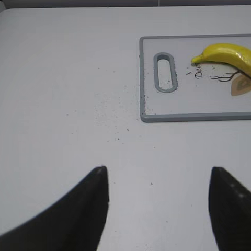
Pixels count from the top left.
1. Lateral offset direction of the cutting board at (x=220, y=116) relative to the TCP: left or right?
right
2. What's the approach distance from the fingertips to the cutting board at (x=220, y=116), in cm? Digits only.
28.6
